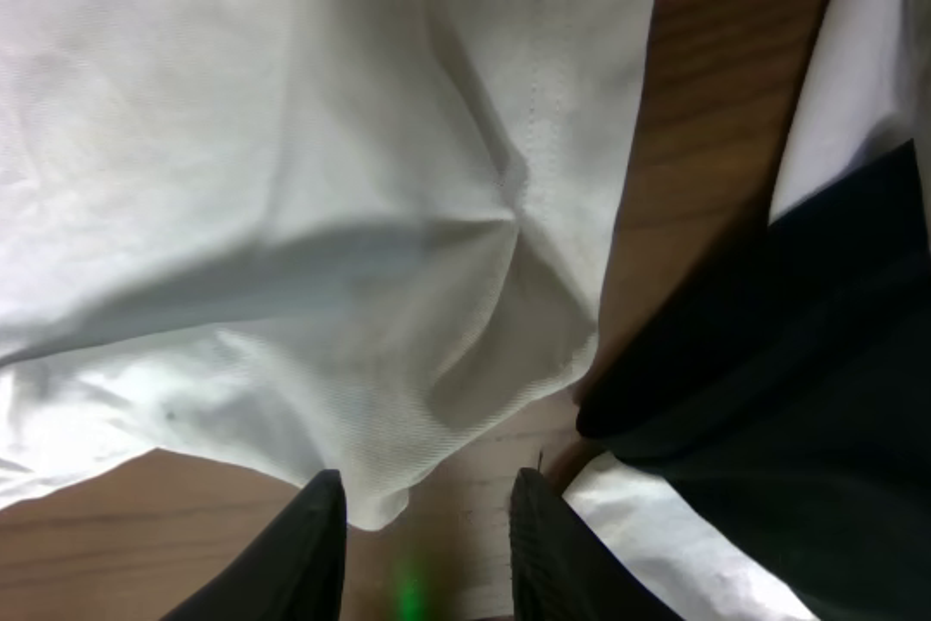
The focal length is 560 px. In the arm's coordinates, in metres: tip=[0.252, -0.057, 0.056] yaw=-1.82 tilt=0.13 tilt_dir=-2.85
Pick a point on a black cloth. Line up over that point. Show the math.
Black cloth: pixel (781, 397)
Where the gripper would land: (414, 312)
Error right in the picture: about 0.093 m
Error up in the picture: about -0.013 m
Picture right, in the arm's axes = (cos(yaw), sin(yaw)) = (cos(-1.82), sin(-1.82)) = (-0.247, -0.969)
Picture up, in the arm's axes = (-sin(yaw), cos(yaw)) = (0.969, -0.247)
Move = error right * picture right + error up * picture up = 0.093 * (-0.247, -0.969) + (-0.013) * (0.969, -0.247) = (-0.036, -0.087) m
New position = tip + move = (0.252, -0.057) + (-0.036, -0.087) = (0.216, -0.144) m
Length of the move = sqrt((-0.036)^2 + (-0.087)^2) = 0.094 m
Already lined up (within 0.02 m)? 0.094 >= 0.02, so no
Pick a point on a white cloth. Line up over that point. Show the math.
White cloth: pixel (249, 207)
Where the gripper would land: (414, 312)
Error right in the picture: about -0.041 m
Error up in the picture: about 0.028 m
Picture right, in the arm's axes = (cos(yaw), sin(yaw)) = (cos(-1.82), sin(-1.82)) = (-0.247, -0.969)
Picture up, in the arm's axes = (-sin(yaw), cos(yaw)) = (0.969, -0.247)
Move = error right * picture right + error up * picture up = -0.041 * (-0.247, -0.969) + 0.028 * (0.969, -0.247) = (0.037, 0.033) m
New position = tip + move = (0.252, -0.057) + (0.037, 0.033) = (0.289, -0.024) m
Length of the move = sqrt(0.037^2 + 0.033^2) = 0.050 m
Already lined up (within 0.02 m)? 0.050 >= 0.02, so no
